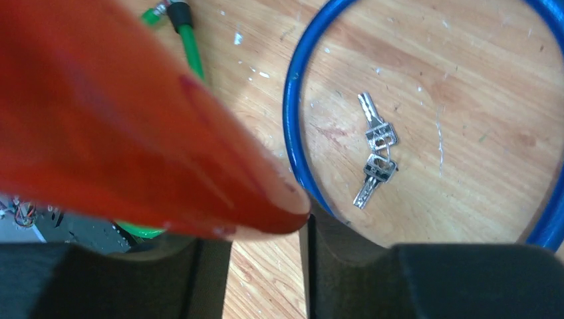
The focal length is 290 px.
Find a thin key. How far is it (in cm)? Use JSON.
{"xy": [370, 182], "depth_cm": 19.7}
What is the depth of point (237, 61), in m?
0.243
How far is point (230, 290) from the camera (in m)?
0.261
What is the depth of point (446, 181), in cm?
17.7
